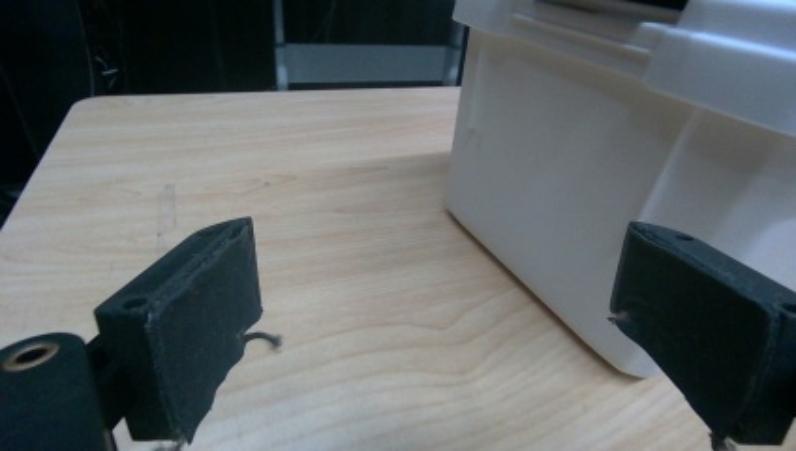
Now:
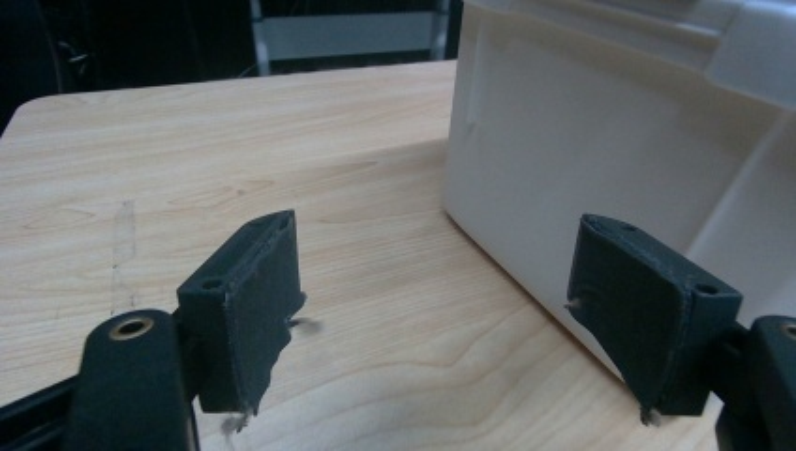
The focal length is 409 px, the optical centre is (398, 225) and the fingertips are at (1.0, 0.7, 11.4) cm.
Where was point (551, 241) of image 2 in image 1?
[536, 228]
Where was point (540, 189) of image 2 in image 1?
[527, 183]
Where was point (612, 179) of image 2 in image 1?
[583, 172]
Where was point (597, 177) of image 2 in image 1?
[572, 171]
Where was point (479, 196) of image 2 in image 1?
[477, 192]
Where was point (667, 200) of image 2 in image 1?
[621, 187]
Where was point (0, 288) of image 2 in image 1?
[64, 245]
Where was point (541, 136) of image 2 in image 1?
[529, 137]
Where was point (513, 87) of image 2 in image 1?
[507, 97]
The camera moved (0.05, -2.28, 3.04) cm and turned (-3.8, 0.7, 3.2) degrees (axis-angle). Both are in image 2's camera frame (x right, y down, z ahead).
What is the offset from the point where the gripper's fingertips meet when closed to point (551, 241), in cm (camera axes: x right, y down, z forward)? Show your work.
Match in image 1: (536, 228)
Lens distortion: small
With the camera's turn undone = (536, 228) rotated by (3.8, -0.7, -3.2) degrees = (530, 193)
Shift in y = 193 - 241 = -48 px
Pixels from centre = 193 - 225 = -32 px
Depth = (focal length * move down - pixels from centre * move ahead) / shift = (409 * (-2.28) - (-32) * 3.04) / (-48) = (-932.52 - (-97.28)) / (-48) = -835.24 / (-48) = 17.4 cm
Right of the camera = (x - centre x) * depth / focal length = (551 - 398) * 17.4 / 409 = 6.5 cm
Down from the camera = (y - centre y) * depth / focal length = (241 - 225) * 17.4 / 409 = 0.7 cm
Offset = (right, down, depth) - fingertips = (6.5, 0.7, 17.4) - (1.0, 0.7, 11.4) = (5.5, 0.0, 6.0) cm
Between the fingers? no
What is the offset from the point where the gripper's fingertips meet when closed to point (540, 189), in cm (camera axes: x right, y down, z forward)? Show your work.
Match in image 1: (527, 183)
Lens distortion: small
With the camera's turn undone = (527, 183) rotated by (3.8, -0.7, -3.2) degrees = (519, 149)
Shift in y = 149 - 189 = -40 px
Pixels from centre = 149 - 225 = -76 px
Depth = (focal length * move down - pixels from centre * move ahead) / shift = (409 * (-2.28) - (-76) * 3.04) / (-40) = (-932.52 - (-231.04)) / (-40) = -701.48 / (-40) = 17.5 cm
Right of the camera = (x - centre x) * depth / focal length = (540 - 398) * 17.5 / 409 = 6.1 cm
Down from the camera = (y - centre y) * depth / focal length = (189 - 225) * 17.5 / 409 = -1.5 cm
Offset = (right, down, depth) - fingertips = (6.1, -1.5, 17.5) - (1.0, 0.7, 11.4) = (5.1, -2.2, 6.1) cm
Between the fingers? no
